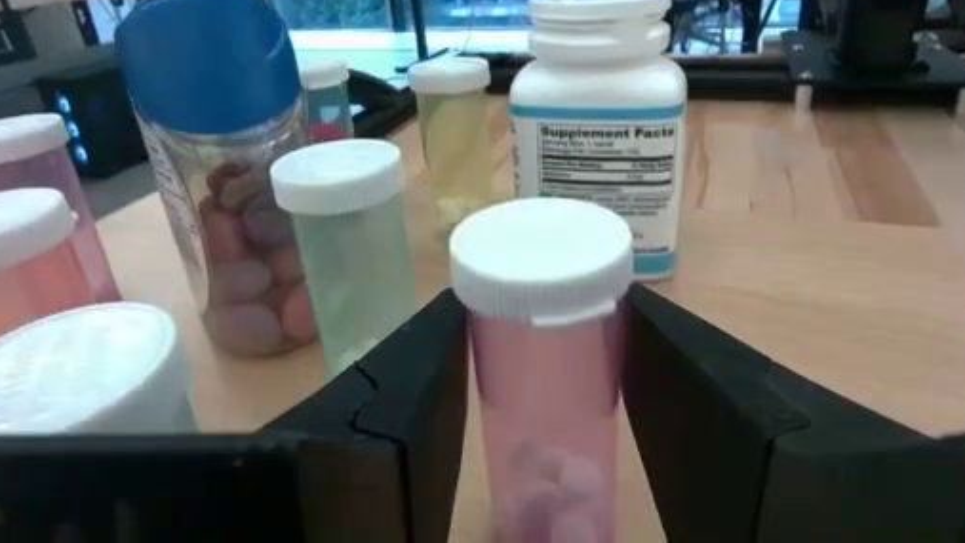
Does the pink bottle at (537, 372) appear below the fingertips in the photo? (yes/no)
yes

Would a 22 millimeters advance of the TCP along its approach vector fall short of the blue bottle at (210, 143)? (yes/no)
yes

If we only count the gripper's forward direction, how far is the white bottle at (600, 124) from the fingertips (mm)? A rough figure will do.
roughly 69 millimeters

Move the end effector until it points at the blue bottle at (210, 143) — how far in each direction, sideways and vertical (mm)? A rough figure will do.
left by 71 millimeters, then up by 21 millimeters

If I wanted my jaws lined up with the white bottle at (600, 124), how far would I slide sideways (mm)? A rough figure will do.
right by 22 millimeters

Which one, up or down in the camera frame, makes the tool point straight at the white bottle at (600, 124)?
up

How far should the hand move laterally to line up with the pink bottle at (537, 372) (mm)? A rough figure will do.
left by 2 millimeters

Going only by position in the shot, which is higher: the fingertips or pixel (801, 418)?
the fingertips

